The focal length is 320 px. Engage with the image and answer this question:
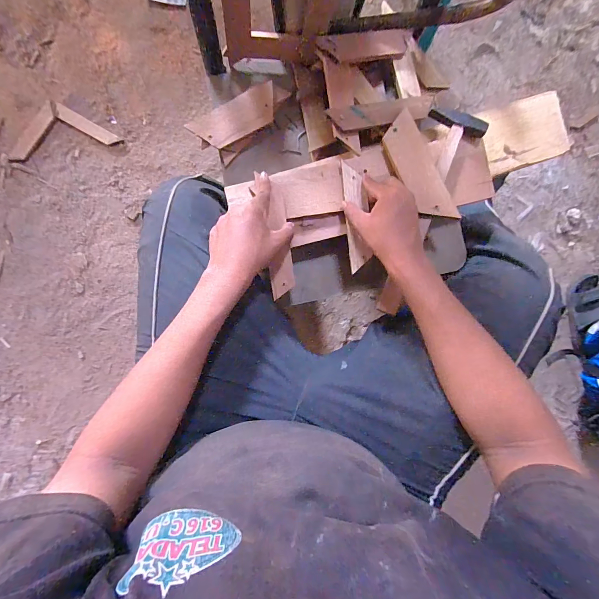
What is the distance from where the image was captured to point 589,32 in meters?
1.064

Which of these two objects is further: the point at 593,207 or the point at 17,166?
the point at 593,207

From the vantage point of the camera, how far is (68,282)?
0.883m

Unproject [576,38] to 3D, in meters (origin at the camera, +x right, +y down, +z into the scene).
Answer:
(0.928, -0.873, 1.064)

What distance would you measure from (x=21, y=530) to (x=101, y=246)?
2.704 feet

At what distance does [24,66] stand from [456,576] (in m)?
1.326

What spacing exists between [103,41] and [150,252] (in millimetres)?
827

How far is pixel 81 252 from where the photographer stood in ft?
2.896

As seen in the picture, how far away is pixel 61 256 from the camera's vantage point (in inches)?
34.59

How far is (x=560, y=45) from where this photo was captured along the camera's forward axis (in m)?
1.057

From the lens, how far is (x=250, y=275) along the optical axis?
1.285 ft

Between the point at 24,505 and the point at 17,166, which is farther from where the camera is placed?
the point at 17,166

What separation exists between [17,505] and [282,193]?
433mm

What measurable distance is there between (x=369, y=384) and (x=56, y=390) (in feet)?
2.973

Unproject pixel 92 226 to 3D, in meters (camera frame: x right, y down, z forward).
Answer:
(-0.574, -0.204, 0.882)

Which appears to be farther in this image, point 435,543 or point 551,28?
point 551,28

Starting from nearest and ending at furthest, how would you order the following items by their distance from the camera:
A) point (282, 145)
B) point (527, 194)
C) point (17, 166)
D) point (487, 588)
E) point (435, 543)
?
1. point (487, 588)
2. point (435, 543)
3. point (282, 145)
4. point (17, 166)
5. point (527, 194)

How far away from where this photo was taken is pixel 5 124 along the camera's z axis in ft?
2.786

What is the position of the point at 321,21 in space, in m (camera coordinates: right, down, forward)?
(0.032, -0.398, 0.456)

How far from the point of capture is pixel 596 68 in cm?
108.5

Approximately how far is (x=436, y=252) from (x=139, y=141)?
0.845 meters

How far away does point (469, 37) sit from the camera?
102.4 cm

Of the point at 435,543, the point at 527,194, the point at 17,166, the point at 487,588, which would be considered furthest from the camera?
the point at 527,194
